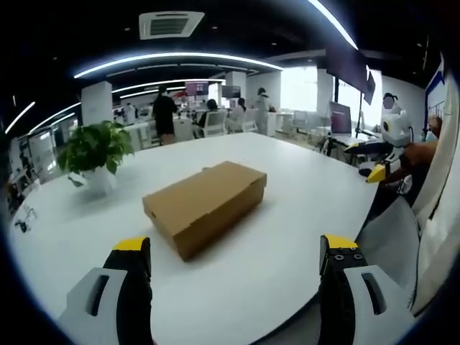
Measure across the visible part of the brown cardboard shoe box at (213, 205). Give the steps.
Real size ≈ 17.0 cm
Edge pixels: (192, 175), (230, 228)
Size in pixels = √((230 − 192)² + (228 − 175)²) = 65 px
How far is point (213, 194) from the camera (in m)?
0.334
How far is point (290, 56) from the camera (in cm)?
355.8
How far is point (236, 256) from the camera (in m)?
0.280
